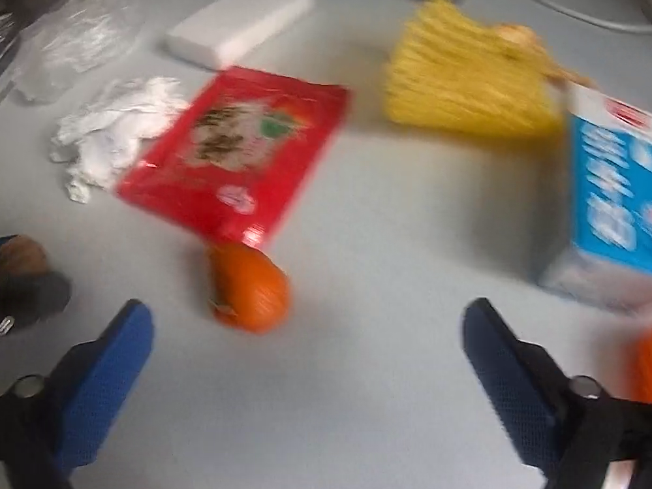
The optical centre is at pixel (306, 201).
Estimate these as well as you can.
### x, y, z in centimeters of the red snack wrapper relative to the camera (x right, y down, z forward)?
(-3.9, -0.9, 19.6)

